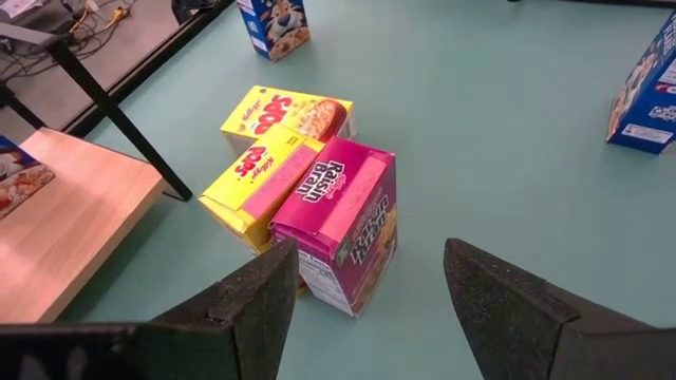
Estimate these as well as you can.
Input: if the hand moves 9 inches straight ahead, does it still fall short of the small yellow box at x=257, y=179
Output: No
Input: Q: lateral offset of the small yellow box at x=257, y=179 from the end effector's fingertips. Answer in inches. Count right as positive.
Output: -2.3
